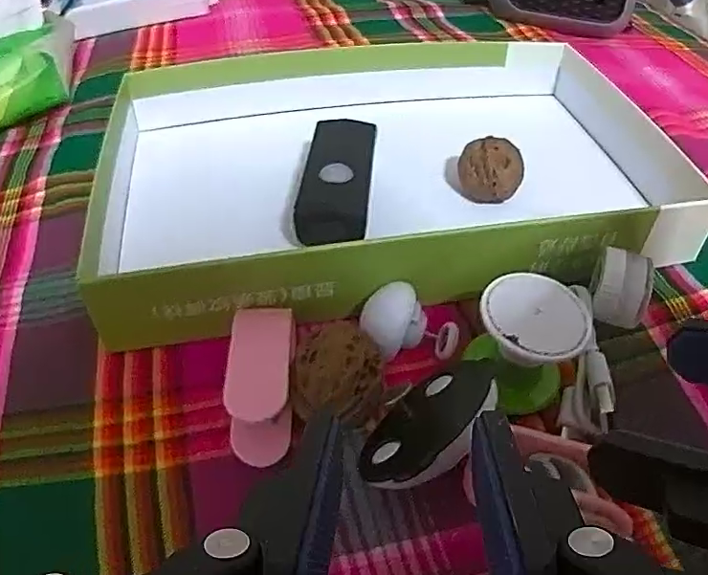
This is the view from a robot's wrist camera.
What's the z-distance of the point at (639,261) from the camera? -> 19.0 cm
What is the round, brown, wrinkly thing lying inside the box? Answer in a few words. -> A walnut
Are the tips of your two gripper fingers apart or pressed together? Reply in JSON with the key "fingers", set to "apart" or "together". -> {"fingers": "apart"}
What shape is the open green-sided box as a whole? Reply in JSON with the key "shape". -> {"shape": "rectangular"}
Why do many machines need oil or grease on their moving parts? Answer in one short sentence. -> Lubrication reduces friction and wear between parts that rub together.
